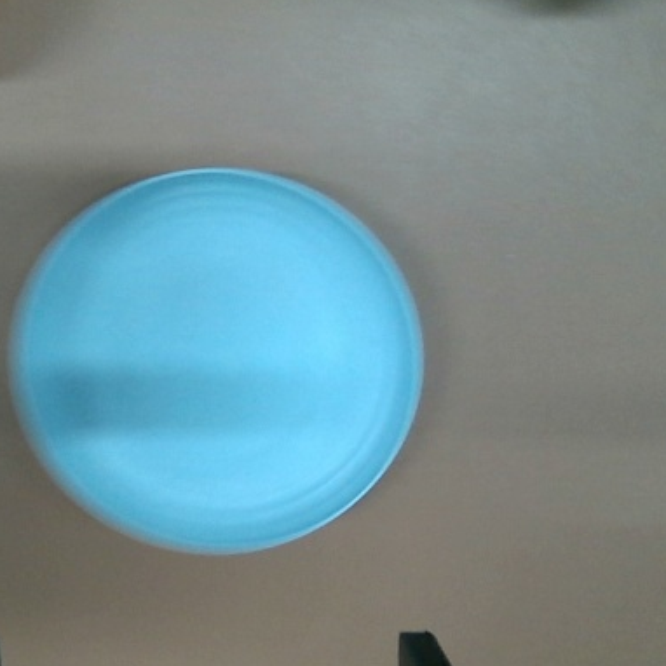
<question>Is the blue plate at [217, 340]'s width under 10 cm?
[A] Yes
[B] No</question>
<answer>B</answer>
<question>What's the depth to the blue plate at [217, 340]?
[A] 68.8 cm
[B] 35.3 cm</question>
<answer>B</answer>
